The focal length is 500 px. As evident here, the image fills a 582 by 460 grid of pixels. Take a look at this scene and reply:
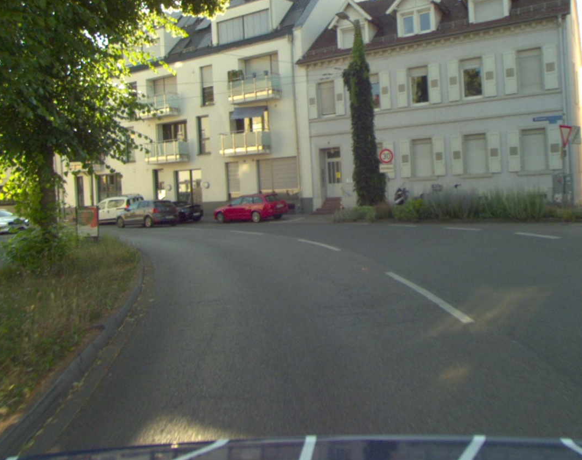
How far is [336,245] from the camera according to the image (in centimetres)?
1265

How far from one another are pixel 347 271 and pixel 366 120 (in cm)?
1249

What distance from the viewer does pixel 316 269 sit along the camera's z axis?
30.8 ft

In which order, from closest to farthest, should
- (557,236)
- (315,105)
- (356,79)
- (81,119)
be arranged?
(81,119) → (557,236) → (356,79) → (315,105)

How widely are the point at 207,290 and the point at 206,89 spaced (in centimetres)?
2547

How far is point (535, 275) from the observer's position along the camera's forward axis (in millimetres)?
7708

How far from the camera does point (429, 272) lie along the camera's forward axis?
27.9 ft

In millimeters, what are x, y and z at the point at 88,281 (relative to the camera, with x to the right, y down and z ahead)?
(-3581, 892, 9106)

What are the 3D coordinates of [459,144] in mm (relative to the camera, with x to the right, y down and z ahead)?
(8076, -4087, 23198)

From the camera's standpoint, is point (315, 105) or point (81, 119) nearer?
point (81, 119)

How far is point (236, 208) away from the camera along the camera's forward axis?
26.2 meters

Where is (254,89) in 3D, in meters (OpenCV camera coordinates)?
(-2.09, -7.99, 27.82)

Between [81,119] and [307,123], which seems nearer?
[81,119]

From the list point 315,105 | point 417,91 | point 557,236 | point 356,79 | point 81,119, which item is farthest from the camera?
point 417,91

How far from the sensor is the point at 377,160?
67.7 ft

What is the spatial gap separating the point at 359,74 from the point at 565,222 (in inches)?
386

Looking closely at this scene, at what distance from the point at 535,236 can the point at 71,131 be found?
11067 mm

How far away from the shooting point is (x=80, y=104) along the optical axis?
32.7 feet

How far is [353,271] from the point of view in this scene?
30.0ft

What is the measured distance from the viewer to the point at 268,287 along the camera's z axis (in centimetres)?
807

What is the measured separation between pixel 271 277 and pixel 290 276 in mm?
343

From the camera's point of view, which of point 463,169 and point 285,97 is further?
point 285,97

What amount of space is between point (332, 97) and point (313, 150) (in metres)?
3.07
